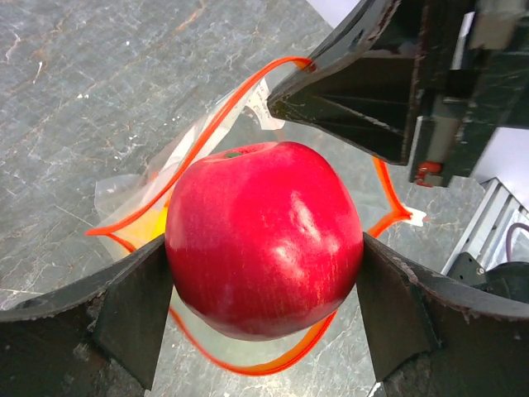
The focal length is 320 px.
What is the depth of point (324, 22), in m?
0.621
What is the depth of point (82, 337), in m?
0.071
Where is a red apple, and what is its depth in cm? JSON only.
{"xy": [265, 244], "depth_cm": 9.8}
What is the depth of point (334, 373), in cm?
36.6
